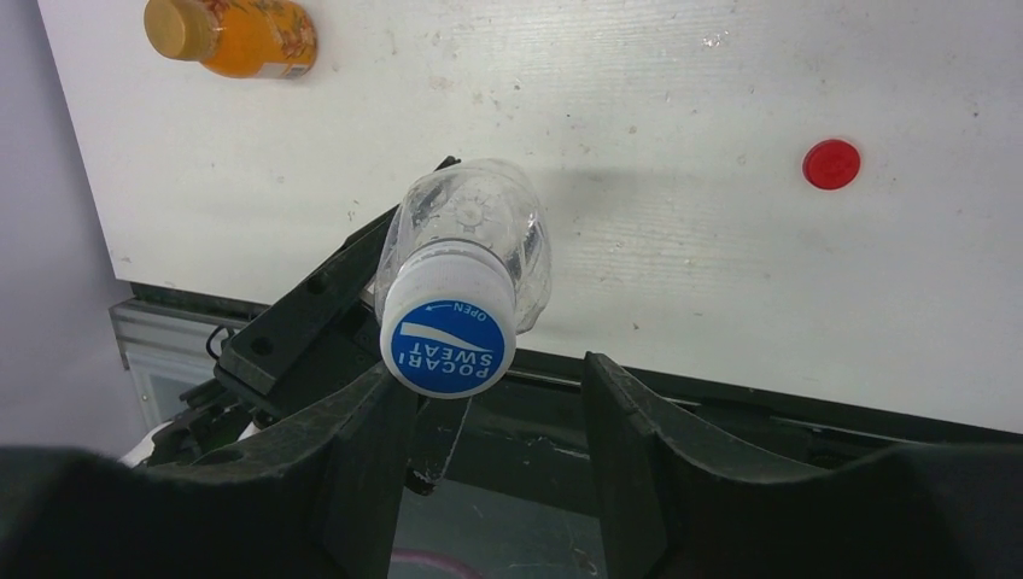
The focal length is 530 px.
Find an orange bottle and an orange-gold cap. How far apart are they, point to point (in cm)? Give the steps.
Orange bottle: pixel (250, 36), depth ≈ 38.6 cm
Orange-gold cap: pixel (190, 30), depth ≈ 35.1 cm
Difference in the image plane ≈ 2.7 cm
Depth difference = 38.6 − 35.1 = 3.5 cm
Total distance = √(difference in the image plane² + depth difference²) = √(2.7² + 3.5²) = 4.4 cm
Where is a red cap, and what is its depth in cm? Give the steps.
Location: (829, 163)
Opposite edges: (808, 153), (855, 176)
Apparent span = √((855 − 808)² + (176 − 153)²) = 52 px
True span ≈ 3.2 cm
Distance from the camera = focal length × true span ÷ apparent span = 530 × 3.2 ÷ 52 = 32.6 cm
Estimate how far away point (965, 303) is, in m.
0.35
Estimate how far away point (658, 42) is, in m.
0.36
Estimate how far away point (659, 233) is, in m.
0.40
